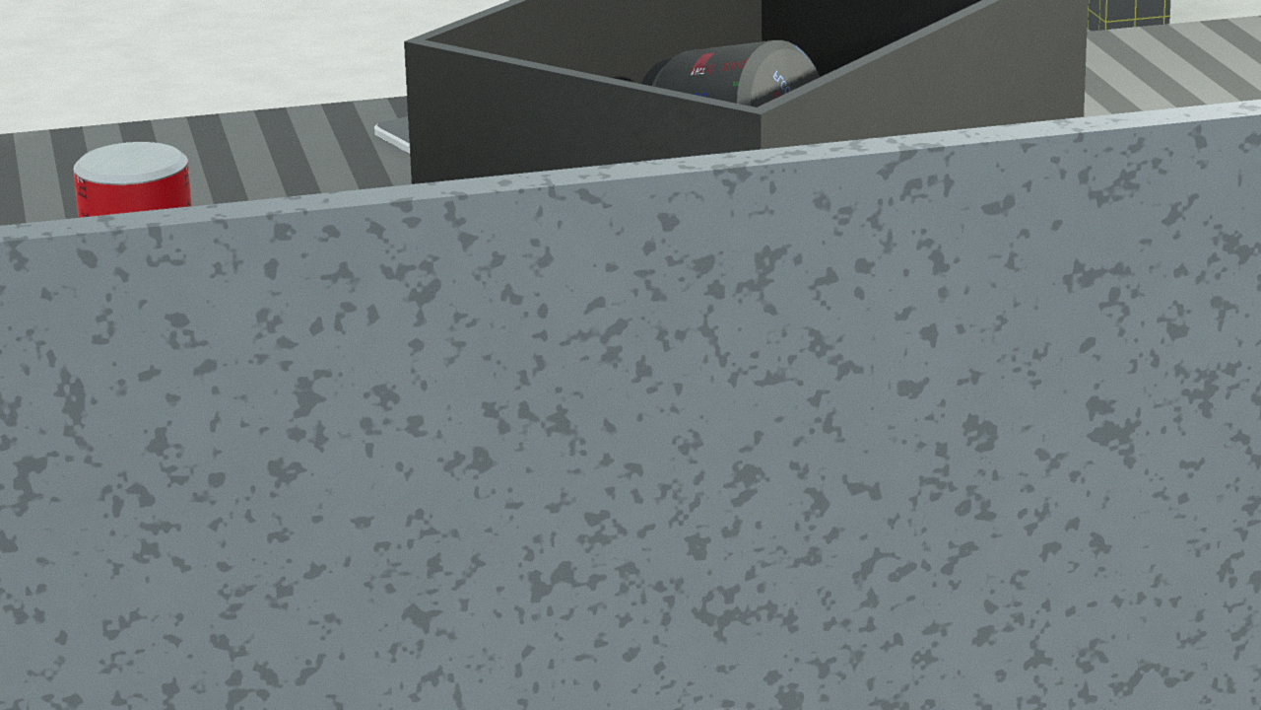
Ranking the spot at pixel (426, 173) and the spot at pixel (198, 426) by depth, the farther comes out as the spot at pixel (426, 173).
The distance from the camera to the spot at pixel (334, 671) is one hundred thirty-eight centimetres.
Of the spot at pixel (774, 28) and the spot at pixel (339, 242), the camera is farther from the spot at pixel (774, 28).
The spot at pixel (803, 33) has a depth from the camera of two hundred twelve centimetres.
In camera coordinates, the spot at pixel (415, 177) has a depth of one hundred eighty-seven centimetres.
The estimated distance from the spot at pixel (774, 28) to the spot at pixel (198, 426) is ninety centimetres.
